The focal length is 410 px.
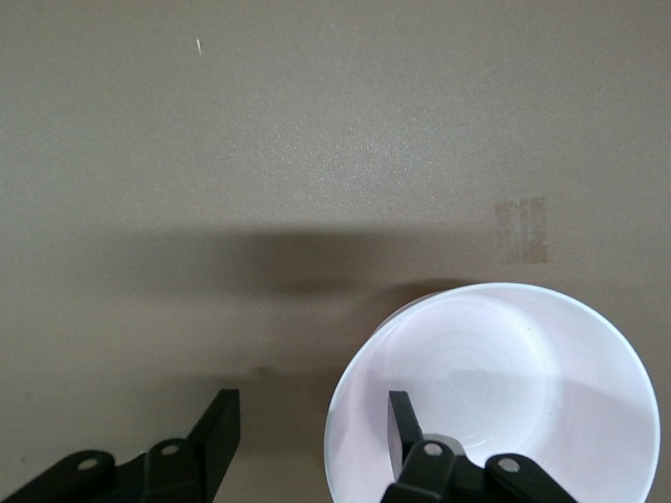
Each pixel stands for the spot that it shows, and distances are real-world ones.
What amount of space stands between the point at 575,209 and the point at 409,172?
0.239 ft

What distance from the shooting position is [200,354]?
0.182 meters

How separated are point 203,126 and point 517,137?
130 mm

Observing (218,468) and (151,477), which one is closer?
(151,477)

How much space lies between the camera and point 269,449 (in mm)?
190

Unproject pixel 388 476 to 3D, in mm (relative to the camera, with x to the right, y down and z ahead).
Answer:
(22, 98, 180)

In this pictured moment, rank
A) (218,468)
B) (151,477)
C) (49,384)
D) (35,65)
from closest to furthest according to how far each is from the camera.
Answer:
(151,477) → (218,468) → (35,65) → (49,384)

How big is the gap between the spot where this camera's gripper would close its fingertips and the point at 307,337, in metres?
0.031

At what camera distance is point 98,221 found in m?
0.173

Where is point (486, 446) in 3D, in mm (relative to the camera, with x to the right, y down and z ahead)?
(68, 88, 186)

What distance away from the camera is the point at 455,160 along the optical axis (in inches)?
6.65

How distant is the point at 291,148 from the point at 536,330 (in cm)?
12.9

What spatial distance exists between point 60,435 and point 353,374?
142mm

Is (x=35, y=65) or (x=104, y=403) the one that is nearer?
(x=35, y=65)

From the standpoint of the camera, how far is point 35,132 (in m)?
0.168

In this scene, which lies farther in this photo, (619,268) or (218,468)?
(619,268)

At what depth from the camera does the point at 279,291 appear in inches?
7.03

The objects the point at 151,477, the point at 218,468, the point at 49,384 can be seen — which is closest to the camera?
the point at 151,477

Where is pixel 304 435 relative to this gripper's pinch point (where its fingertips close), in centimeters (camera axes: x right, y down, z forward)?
(-0.6, 2.2, 2.5)

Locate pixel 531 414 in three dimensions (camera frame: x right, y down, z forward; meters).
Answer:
(0.086, 0.071, 0.181)

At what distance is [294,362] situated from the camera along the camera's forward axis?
18.3 centimetres

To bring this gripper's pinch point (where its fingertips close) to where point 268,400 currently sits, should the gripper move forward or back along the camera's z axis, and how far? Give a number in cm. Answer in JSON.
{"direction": "forward", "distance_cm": 2.2}

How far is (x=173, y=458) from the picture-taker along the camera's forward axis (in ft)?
0.355

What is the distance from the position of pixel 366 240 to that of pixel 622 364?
0.106 meters

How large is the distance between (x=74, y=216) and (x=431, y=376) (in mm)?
170

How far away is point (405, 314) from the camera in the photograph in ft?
0.531

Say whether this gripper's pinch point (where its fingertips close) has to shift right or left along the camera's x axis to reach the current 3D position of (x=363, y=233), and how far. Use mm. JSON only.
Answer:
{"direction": "right", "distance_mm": 21}
